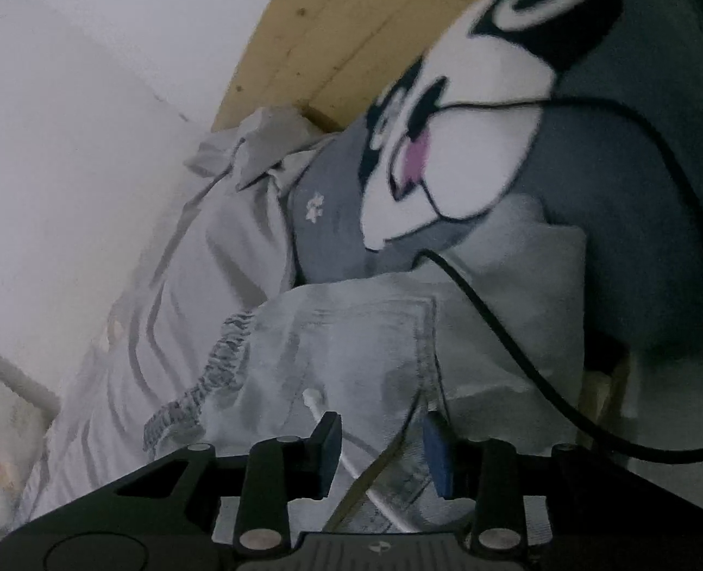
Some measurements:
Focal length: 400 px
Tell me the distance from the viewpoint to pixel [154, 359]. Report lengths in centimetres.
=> 69.9 cm or so.
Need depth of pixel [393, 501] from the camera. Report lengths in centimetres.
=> The depth is 13.9 cm.
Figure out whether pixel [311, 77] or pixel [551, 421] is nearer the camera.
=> Closer: pixel [551, 421]
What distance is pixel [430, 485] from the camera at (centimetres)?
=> 13.2 cm from the camera.
